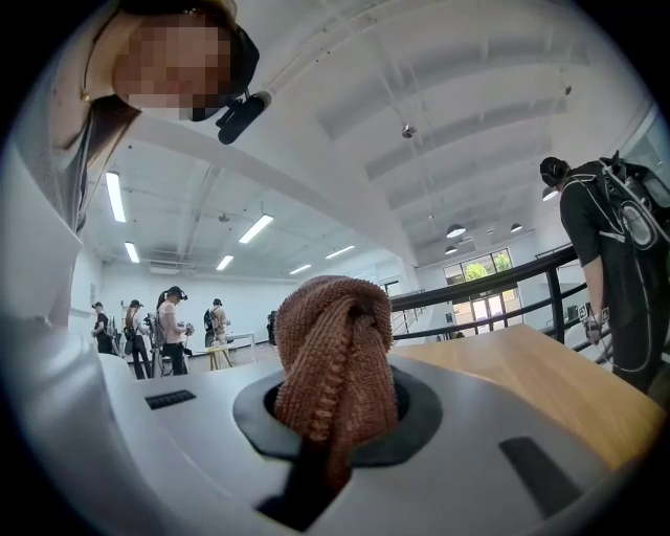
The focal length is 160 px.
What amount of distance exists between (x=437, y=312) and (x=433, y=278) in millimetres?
1837

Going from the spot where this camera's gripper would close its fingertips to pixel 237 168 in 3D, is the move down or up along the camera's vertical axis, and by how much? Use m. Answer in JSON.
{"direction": "up", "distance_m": 0.874}

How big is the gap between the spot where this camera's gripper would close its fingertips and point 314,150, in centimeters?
235.5

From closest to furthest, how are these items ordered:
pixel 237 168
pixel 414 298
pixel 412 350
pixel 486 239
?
pixel 412 350 → pixel 414 298 → pixel 237 168 → pixel 486 239

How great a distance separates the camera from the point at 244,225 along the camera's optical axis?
406.1 cm

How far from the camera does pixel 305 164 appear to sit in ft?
5.01

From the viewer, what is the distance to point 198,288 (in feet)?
15.80

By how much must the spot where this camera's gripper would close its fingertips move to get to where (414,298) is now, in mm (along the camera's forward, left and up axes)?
(767, -445, -118)

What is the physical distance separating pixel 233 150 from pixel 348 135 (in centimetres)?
228.1

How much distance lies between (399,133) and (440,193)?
8.103ft

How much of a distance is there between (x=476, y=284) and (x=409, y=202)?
4.40 m

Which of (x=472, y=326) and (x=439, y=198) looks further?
(x=439, y=198)

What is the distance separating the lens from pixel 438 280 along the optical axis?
6.80 metres

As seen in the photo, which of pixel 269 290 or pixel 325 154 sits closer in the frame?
pixel 325 154

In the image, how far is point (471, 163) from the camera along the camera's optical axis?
2858 millimetres

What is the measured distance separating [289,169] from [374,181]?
285.3 centimetres

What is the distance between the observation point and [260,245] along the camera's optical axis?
5.40 metres

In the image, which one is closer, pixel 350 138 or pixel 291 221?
pixel 350 138

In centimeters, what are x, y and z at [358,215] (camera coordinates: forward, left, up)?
(246.4, -31.0, 88.1)

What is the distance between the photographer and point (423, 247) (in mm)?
6975

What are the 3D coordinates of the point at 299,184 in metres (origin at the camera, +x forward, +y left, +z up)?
(1.417, 0.384, 0.832)

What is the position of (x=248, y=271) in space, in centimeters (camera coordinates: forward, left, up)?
(649.6, 403.3, -8.4)

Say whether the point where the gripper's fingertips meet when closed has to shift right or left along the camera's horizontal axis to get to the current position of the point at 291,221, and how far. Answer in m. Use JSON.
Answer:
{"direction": "left", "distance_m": 1.405}

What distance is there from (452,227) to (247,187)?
4.96 meters

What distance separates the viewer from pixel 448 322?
6.92 metres

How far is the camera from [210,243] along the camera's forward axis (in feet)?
14.46

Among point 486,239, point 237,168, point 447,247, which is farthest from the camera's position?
point 447,247
